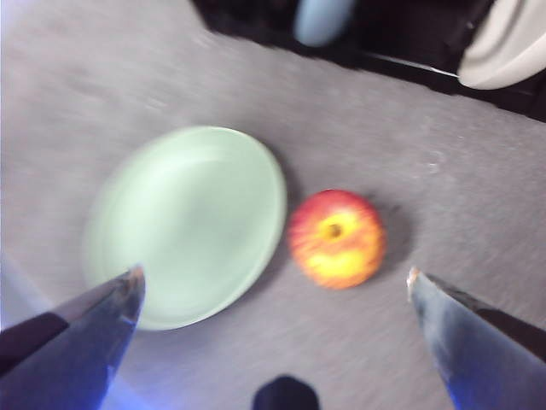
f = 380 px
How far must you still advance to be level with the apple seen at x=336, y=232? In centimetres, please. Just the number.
13.2
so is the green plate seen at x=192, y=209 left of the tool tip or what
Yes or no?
Yes
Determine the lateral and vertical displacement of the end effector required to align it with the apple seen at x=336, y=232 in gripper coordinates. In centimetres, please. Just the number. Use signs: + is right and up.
+4.1, -4.6
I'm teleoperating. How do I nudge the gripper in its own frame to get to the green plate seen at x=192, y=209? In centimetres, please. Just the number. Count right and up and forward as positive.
-8.8, -7.4, +24.5
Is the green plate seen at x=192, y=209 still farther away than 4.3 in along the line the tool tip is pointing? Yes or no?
Yes
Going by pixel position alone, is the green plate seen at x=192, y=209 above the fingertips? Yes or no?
Yes
